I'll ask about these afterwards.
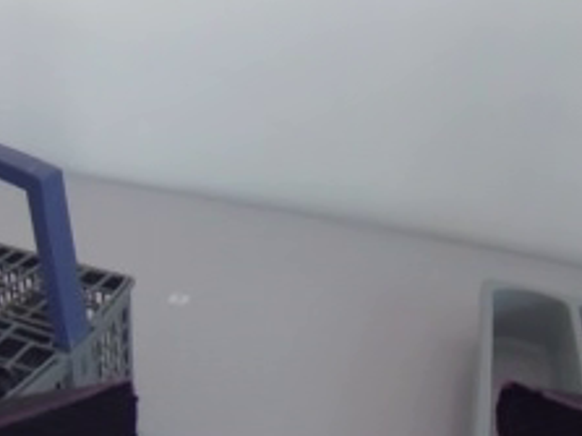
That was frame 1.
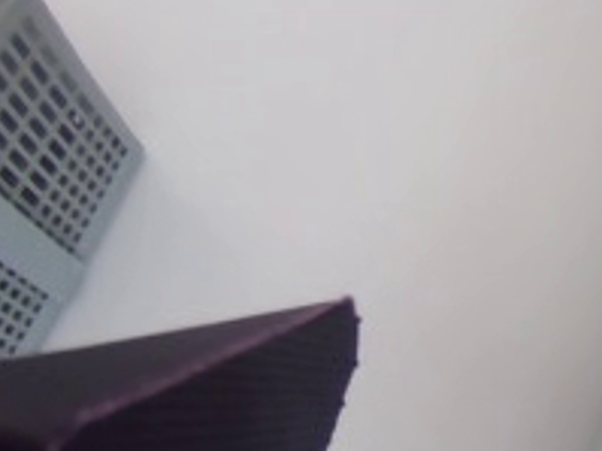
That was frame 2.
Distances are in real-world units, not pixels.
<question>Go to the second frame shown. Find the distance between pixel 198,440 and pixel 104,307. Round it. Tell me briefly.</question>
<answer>Looks like 9 in.</answer>
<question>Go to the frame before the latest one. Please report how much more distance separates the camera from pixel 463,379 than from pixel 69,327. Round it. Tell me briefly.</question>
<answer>8 in farther.</answer>
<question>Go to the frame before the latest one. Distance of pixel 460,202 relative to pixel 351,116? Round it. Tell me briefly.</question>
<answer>About 7 in apart.</answer>
